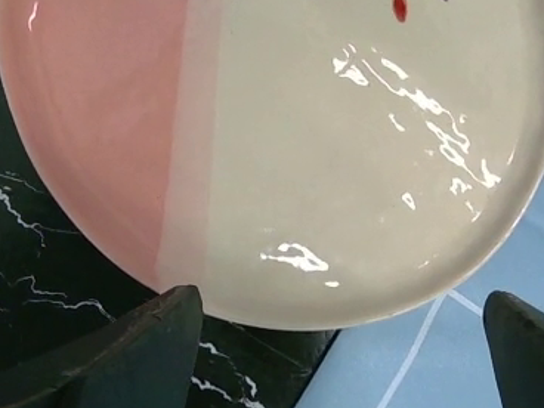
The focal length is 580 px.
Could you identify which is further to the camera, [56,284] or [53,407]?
[56,284]

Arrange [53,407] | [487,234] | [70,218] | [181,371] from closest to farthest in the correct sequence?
[53,407], [181,371], [70,218], [487,234]

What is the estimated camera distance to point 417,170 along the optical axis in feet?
0.72

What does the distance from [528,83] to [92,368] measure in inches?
8.14

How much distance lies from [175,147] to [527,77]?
0.476 ft

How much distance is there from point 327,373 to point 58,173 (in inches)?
4.62

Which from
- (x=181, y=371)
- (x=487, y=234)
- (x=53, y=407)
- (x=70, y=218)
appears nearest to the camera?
(x=53, y=407)

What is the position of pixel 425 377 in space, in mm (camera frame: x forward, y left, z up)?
(218, -60, -69)

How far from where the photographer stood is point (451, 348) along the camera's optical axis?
0.725 feet

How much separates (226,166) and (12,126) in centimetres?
7.2

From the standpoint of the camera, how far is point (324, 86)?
218 millimetres

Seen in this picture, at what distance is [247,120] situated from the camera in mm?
214

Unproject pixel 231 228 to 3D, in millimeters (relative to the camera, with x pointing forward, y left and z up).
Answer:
(210, 14, -9)

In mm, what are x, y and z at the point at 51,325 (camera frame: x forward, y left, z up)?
(203, 74, -41)

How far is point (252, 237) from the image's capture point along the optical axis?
0.21m

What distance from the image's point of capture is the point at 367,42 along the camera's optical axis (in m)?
0.22

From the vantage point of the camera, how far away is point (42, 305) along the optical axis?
0.668ft

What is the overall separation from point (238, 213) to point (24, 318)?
0.259 feet

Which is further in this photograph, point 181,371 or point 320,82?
point 320,82

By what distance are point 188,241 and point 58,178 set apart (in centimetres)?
4.7

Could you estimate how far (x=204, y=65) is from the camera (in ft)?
0.70

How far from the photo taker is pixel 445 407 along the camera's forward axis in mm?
218
